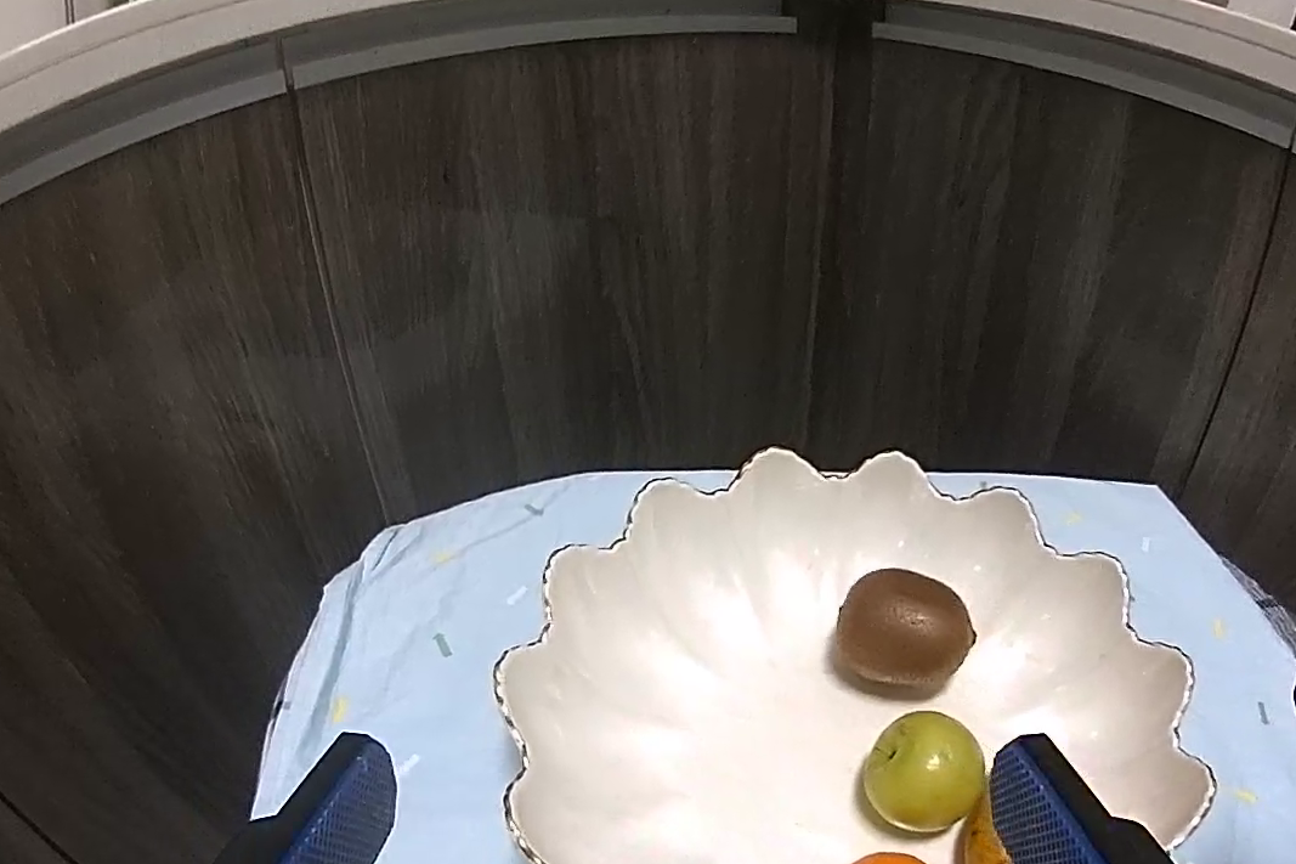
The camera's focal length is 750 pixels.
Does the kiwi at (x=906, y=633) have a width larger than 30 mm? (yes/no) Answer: Yes
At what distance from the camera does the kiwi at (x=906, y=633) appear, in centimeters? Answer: 31.2 cm
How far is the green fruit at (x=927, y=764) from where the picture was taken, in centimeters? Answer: 25.9 cm
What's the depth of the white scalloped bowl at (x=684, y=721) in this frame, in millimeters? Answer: 326 mm
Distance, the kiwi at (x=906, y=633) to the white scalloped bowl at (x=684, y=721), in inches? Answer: 4.1 in
